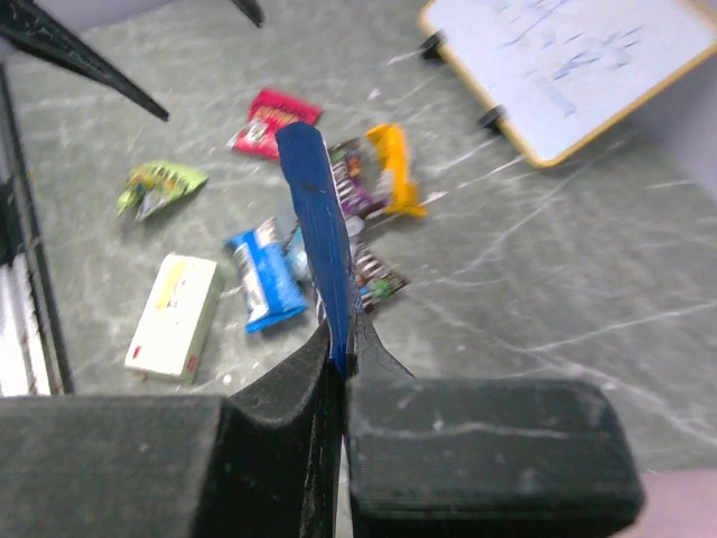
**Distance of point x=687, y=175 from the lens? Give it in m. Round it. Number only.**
0.52

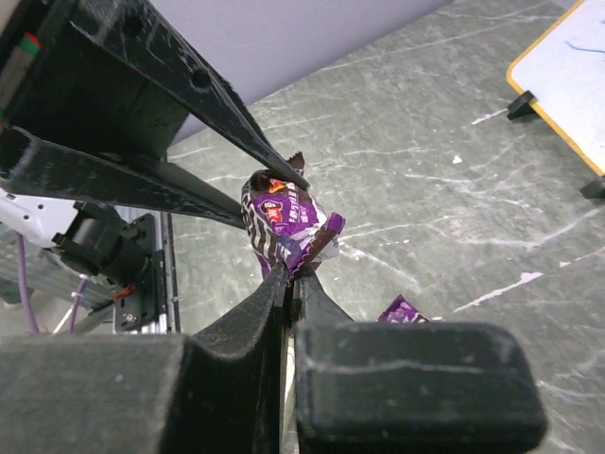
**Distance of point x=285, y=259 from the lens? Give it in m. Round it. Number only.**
0.14

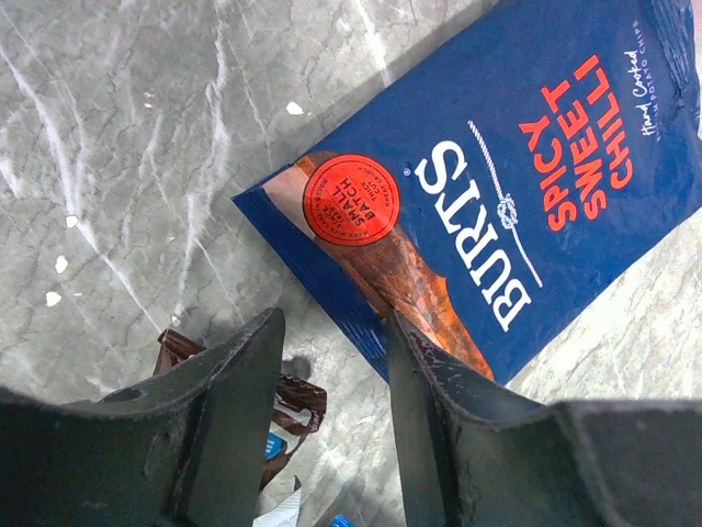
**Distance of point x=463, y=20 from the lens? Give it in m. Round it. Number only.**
0.15

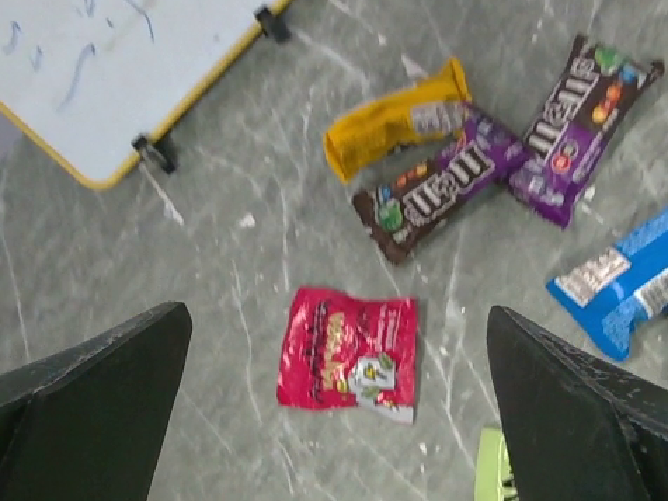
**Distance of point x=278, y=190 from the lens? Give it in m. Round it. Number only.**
0.45

